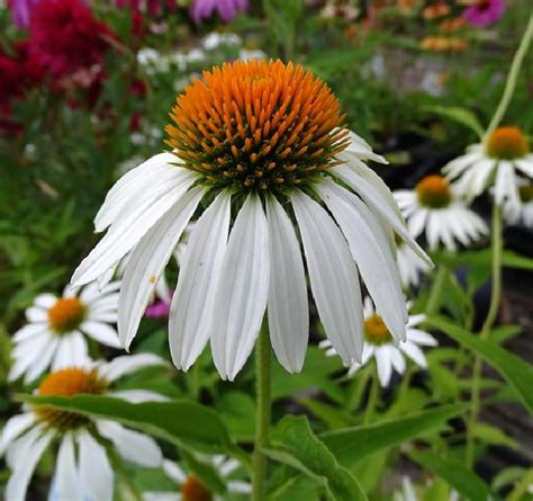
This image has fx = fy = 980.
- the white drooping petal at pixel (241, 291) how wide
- Roughly 0.9 cm.
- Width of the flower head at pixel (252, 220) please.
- Roughly 6.3 cm.
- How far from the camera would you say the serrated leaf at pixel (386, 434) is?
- Roughly 21.7 cm.
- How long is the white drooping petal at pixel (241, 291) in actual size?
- Roughly 3.4 cm.
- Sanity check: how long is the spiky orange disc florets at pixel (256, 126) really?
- Roughly 3.8 cm.
